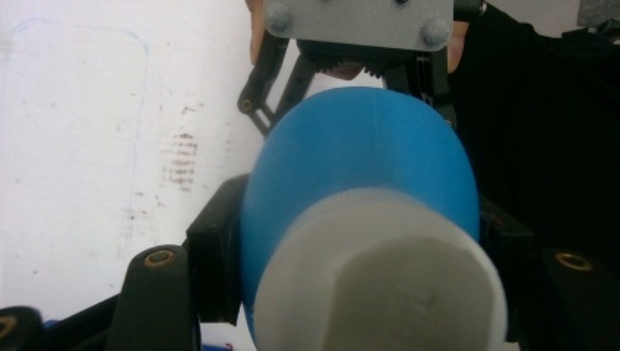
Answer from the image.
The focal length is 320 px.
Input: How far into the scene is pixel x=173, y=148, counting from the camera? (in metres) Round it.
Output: 0.40
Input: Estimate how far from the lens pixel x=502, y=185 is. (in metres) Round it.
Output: 0.42
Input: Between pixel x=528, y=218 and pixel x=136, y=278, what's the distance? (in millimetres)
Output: 448
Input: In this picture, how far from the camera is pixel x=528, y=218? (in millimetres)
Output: 391
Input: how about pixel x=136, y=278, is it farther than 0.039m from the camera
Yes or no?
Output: Yes.
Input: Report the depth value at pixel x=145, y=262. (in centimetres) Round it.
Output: 7
